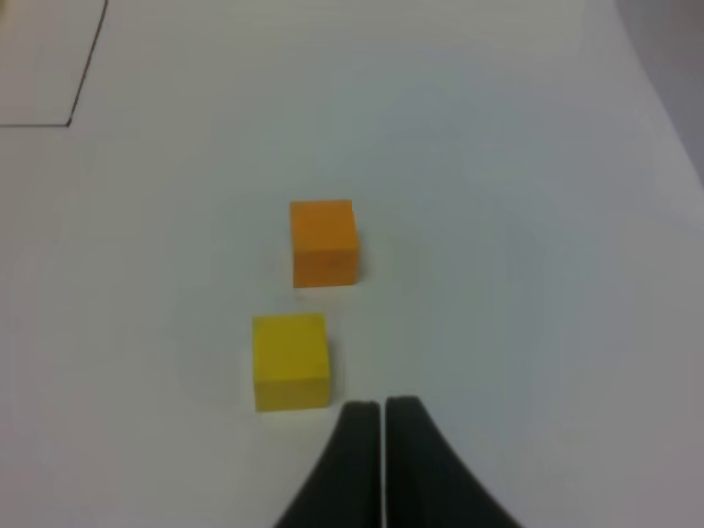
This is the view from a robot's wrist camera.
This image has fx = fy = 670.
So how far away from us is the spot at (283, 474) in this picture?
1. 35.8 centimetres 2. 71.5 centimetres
1. 35.8 centimetres
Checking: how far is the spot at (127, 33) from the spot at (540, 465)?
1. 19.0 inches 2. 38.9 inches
1. 19.0 inches
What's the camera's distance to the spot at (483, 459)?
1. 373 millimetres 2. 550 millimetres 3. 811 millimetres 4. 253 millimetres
1. 373 millimetres
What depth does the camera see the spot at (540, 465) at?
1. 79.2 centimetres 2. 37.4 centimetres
2. 37.4 centimetres
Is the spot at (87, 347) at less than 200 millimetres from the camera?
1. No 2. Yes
1. No
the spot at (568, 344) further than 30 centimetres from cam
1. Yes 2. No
1. Yes
